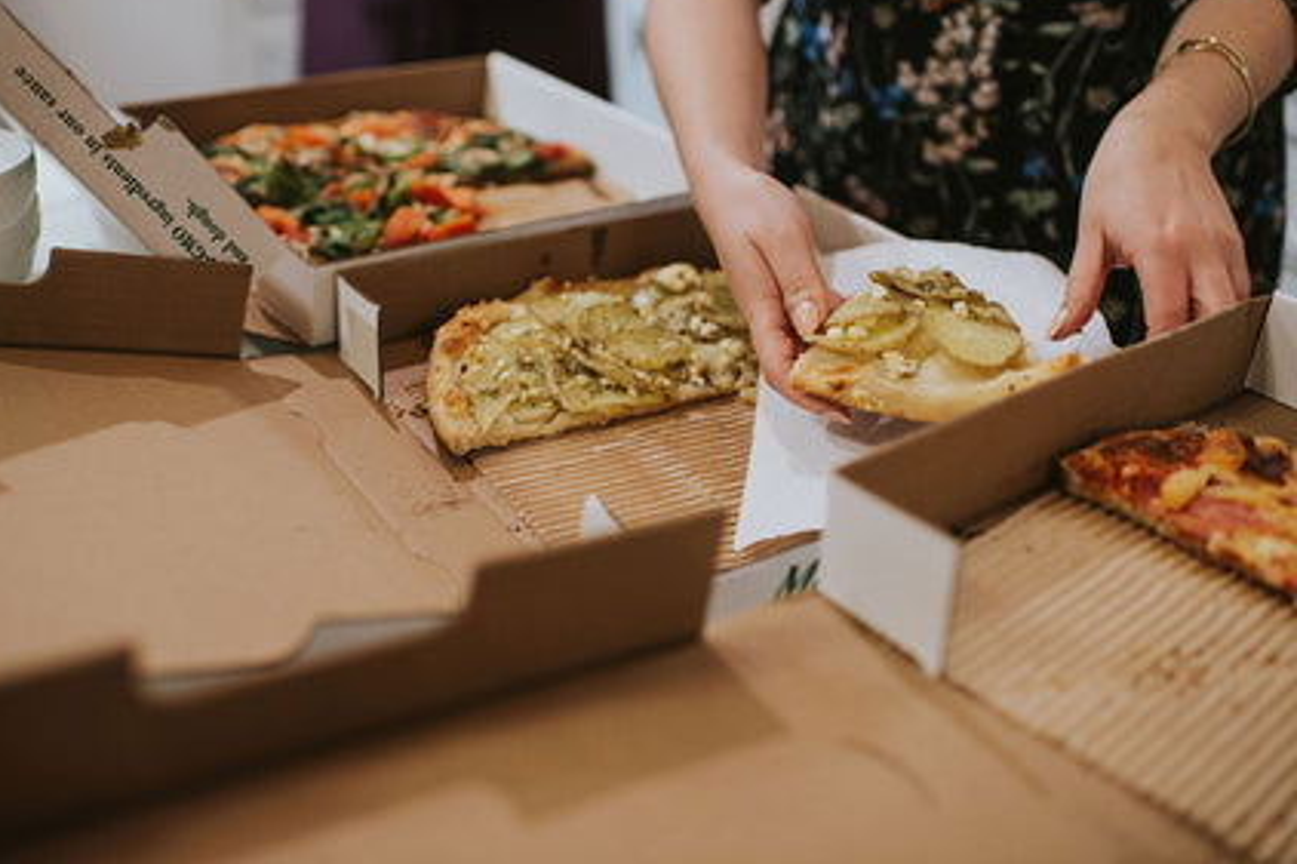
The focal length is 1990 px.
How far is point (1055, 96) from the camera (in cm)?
134.1
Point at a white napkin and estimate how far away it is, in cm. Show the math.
Location: (831, 444)
Edges: (736, 530), (1034, 253)
Span in the image = √((1034 - 736)² + (530 - 253)²) = 407 px
Real span ≈ 23.1 cm
Depth = focal length · real span / span in the image = 1990 · 23.1 / 407 = 112.9 cm
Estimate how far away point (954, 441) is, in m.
0.961
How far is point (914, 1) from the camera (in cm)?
136.0
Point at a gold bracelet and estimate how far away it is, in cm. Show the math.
Location: (1233, 63)
Edges: (1194, 38), (1252, 121)
Span in the image = √((1252 - 1194)² + (121 - 38)²) = 101 px
Real span ≈ 6.0 cm
Depth = focal length · real span / span in the image = 1990 · 6.0 / 101 = 118.2 cm
